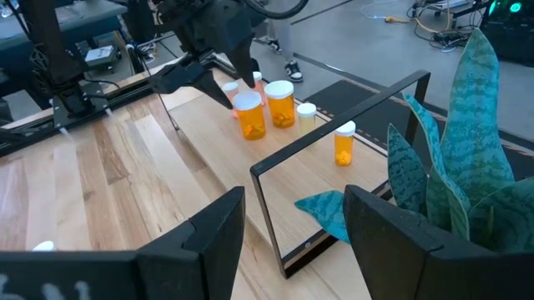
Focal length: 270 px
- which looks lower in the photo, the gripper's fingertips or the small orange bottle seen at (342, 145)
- the gripper's fingertips
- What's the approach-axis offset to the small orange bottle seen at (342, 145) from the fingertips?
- 23.5 centimetres
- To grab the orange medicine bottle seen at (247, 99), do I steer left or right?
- left
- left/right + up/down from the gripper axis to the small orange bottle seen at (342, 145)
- 8.2 centimetres to the right, 6.0 centimetres down
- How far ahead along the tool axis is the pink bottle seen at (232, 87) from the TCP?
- 36.4 centimetres
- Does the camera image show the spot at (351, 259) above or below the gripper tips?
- below
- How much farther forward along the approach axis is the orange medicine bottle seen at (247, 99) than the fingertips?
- 30.8 centimetres
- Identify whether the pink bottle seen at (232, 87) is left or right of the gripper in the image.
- left
